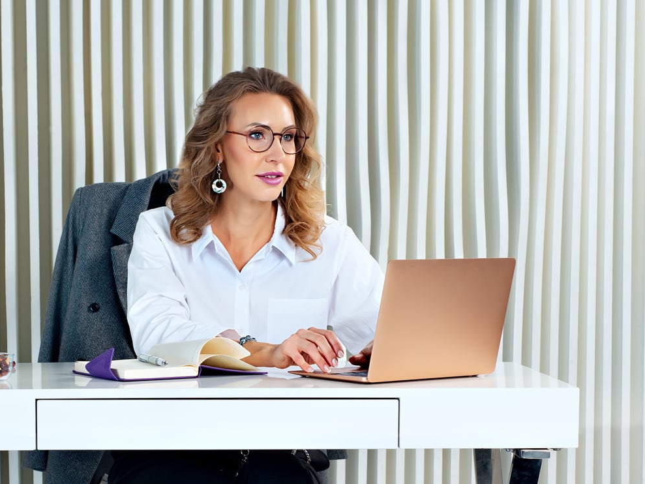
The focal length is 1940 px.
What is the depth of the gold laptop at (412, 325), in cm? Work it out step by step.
Opposite edges: (290, 372), (495, 365)
Physical span parallel to the image plane ~ 34.3 cm
Span in the image = sqrt((495 - 290)**2 + (372 - 365)**2) = 205 px
Depth = focal length * physical span / span in the image = 1940 * 34.3 / 205 = 324.6 cm
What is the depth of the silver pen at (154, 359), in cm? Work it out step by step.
Opposite edges: (138, 356), (168, 364)
Physical span parallel to the image plane ~ 5.4 cm
Span in the image = sqrt((168 - 138)**2 + (364 - 356)**2) = 31 px
Depth = focal length * physical span / span in the image = 1940 * 5.4 / 31 = 337.9 cm
